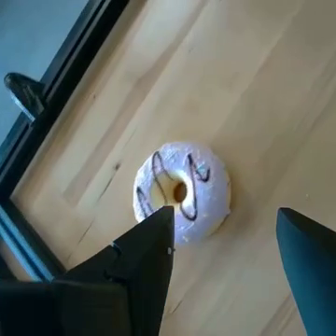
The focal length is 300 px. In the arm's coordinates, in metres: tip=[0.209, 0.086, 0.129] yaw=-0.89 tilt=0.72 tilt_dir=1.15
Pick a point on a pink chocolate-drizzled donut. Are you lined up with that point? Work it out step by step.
Pink chocolate-drizzled donut: at (181, 191)
Spot straight below the gripper: (283, 241)
Gap right in the picture ≈ -0.077 m
Gap up in the picture ≈ 0.043 m
Picture right, in the arm's axes = (cos(yaw), sin(yaw)) = (cos(-0.89), sin(-0.89)) = (0.629, -0.777)
Picture up, in the arm's axes = (-sin(yaw), cos(yaw)) = (0.777, 0.629)
Move = gap right · picture right + gap up · picture up = -0.077 · (0.629, -0.777) + 0.043 · (0.777, 0.629) = (-0.015, 0.087) m
New position = tip + move = (0.209, 0.086) + (-0.015, 0.087) = (0.194, 0.173) m
Length of the move = √((-0.015)² + 0.087²) = 0.088 m
Lined up (within 0.02 m)? 0.088 ≥ 0.02, so no
